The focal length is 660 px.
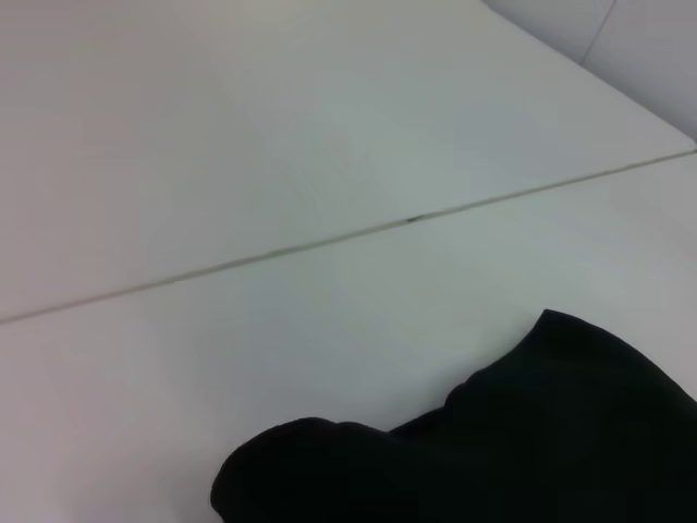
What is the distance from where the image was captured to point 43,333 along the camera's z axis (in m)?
0.275

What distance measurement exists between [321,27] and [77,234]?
0.397 m

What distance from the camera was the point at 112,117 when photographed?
1.358 ft

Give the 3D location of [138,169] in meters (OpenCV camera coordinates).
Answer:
(-0.115, -0.055, 0.380)

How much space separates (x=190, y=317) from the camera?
30.6 centimetres

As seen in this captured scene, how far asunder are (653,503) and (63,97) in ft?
1.283

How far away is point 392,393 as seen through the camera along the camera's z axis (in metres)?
0.307

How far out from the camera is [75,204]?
34.2 centimetres

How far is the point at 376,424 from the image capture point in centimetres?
29.1

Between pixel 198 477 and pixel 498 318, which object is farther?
pixel 498 318

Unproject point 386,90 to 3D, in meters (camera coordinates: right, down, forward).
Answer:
(0.039, -0.150, 0.573)

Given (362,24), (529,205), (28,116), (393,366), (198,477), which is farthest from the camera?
(362,24)

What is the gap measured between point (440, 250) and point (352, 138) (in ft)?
0.408

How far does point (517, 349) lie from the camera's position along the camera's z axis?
35.0cm

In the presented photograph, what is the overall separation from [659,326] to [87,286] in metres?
0.337

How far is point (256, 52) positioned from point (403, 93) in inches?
5.13

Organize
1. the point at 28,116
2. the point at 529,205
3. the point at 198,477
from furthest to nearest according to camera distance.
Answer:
the point at 529,205, the point at 28,116, the point at 198,477

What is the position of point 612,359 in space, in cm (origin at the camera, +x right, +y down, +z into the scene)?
(14.2, 4.9, 35.0)

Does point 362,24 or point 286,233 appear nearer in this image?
point 286,233

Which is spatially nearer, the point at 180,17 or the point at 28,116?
the point at 28,116

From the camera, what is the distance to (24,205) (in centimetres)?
33.0

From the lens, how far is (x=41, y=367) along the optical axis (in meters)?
0.262

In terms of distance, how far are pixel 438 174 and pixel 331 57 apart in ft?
0.591
